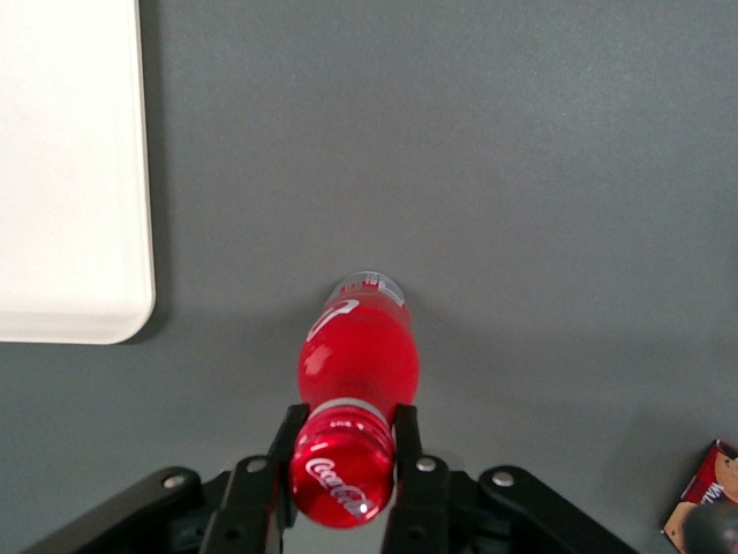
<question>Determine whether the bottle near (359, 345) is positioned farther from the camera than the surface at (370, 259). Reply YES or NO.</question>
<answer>NO</answer>
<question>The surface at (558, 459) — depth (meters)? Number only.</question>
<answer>0.317</answer>
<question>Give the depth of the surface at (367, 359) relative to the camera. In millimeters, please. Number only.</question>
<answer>167</answer>
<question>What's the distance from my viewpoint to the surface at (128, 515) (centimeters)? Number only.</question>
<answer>9.3</answer>
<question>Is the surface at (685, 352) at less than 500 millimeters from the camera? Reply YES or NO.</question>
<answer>YES</answer>
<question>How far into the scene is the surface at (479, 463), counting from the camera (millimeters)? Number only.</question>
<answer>317</answer>
